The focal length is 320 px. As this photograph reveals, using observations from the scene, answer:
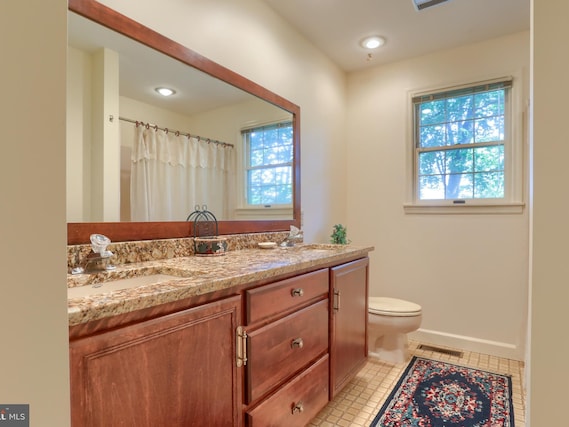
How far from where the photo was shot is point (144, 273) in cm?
127

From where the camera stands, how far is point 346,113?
325 centimetres

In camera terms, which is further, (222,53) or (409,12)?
(409,12)

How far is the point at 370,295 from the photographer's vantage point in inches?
123

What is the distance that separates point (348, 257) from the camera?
1.90m

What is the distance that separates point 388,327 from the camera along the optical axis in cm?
239

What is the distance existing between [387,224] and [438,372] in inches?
50.6

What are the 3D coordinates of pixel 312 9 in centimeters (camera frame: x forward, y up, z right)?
(223, 143, 20)

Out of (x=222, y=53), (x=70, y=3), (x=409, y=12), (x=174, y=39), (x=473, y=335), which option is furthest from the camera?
(x=473, y=335)

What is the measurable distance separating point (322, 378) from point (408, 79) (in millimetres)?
2627

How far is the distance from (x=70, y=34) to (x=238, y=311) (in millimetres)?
1205

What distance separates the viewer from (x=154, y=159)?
1551 millimetres

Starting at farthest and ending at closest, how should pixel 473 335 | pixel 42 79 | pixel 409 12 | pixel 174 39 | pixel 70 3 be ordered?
pixel 473 335 → pixel 409 12 → pixel 174 39 → pixel 70 3 → pixel 42 79

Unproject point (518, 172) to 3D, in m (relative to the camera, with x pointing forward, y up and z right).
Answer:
(2.52, 0.32, 1.83)

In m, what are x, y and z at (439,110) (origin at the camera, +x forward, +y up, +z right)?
(2.86, 0.92, 1.38)

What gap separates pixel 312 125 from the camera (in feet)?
8.83

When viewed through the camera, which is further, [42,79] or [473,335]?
[473,335]

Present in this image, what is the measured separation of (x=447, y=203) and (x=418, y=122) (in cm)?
79

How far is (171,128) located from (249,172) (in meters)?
0.61

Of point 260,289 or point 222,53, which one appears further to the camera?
point 222,53

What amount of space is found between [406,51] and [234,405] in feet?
9.71

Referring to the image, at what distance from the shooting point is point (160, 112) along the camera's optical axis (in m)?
1.57

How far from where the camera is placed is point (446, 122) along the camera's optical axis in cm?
284
